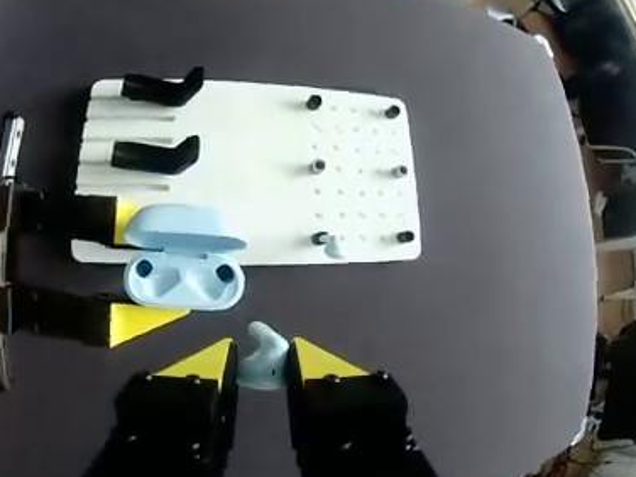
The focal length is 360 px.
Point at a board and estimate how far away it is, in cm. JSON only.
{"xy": [261, 134], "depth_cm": 29.6}
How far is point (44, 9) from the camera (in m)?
0.285
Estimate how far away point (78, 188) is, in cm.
25.9
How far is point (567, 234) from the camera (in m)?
0.365
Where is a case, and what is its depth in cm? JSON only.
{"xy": [186, 278], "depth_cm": 14.1}
